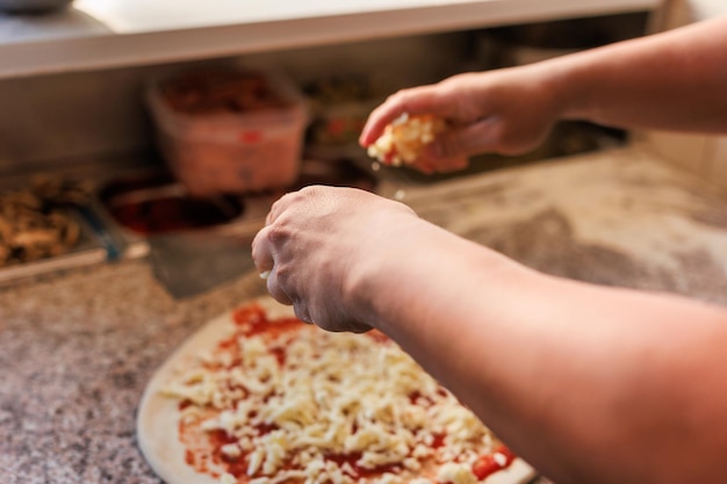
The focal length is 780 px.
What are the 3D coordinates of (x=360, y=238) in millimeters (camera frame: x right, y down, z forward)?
(-2, -2, 535)

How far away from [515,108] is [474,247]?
16.6 inches

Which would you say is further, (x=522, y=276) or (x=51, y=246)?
(x=51, y=246)

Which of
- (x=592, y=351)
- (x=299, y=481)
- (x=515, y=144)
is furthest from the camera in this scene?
(x=515, y=144)

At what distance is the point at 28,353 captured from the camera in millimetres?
938

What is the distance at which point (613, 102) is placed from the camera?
0.88 meters

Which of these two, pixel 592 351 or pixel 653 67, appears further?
pixel 653 67

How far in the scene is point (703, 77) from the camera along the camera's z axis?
2.68 feet

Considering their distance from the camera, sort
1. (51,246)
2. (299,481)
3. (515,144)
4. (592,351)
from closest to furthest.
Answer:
(592,351), (299,481), (515,144), (51,246)

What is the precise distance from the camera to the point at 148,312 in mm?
1024

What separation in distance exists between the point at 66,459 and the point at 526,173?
0.91m

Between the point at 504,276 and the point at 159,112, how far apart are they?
893mm

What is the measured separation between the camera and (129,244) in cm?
115

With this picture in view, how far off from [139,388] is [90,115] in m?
0.61

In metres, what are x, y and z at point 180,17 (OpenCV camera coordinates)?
(-0.25, -0.30, 1.05)

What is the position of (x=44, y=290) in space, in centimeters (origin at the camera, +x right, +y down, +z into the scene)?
(-43, 7, 106)

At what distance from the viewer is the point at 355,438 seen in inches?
31.4

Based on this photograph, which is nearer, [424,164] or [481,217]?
[424,164]

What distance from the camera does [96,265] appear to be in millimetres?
1115

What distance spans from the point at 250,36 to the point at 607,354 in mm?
777

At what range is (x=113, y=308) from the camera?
1.03 m

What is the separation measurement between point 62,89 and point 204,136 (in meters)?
0.29

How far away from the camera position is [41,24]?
101 centimetres
